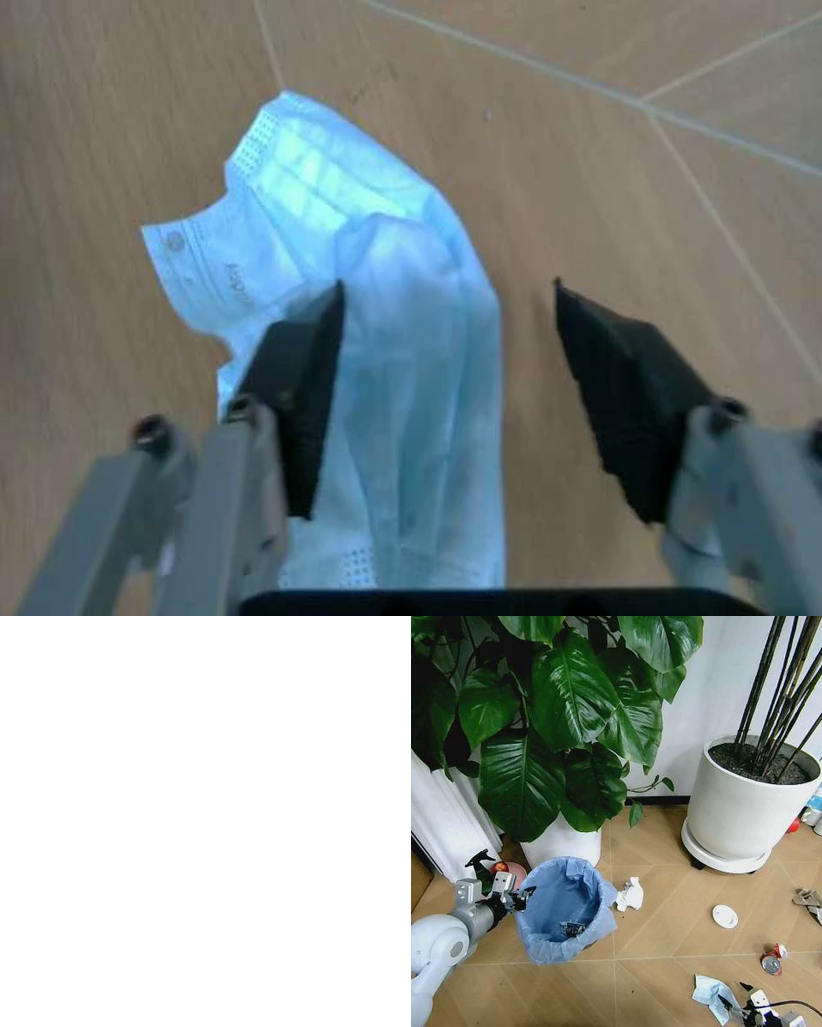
Prompt: what depth is the pale blue face mask at (373, 386) at
Measure in centimeters. Leave out the unit.
Response: 13.3

Prompt: Now find how far the point at (692, 271) is from the pale blue face mask at (373, 386). Measure in centimeters. Leave out the unit.
Response: 13.0

Prompt: Is the point at (175, 92) farther from the camera than the point at (204, 240), or is it the other way around?
Response: point at (175, 92)

Prompt: What's the depth of the point at (297, 359) in this frame? Measure in centimeters. Leave out the unit.
Response: 9.4

Prompt: From the camera, how far is the point at (51, 164)? Measure in centimeters. Leave out the unit.
Response: 17.7

